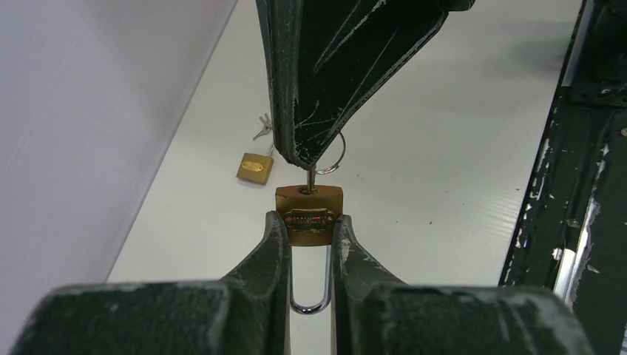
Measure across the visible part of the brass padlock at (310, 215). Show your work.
Physical size: about 2.5 cm
Endpoints: (280, 215), (339, 215)
Size in pixels = 339 - 280 = 59 px
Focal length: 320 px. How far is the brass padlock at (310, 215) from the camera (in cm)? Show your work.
Depth = focal length * physical size / size in pixels = 320 * 2.5 / 59 = 13.6 cm
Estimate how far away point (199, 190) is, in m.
0.660
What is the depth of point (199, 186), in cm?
66.4
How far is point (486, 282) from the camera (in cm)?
39.7
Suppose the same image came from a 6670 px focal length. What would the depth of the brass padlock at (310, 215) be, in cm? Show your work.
Depth = focal length * physical size / size in pixels = 6670 * 2.5 / 59 = 282.6 cm
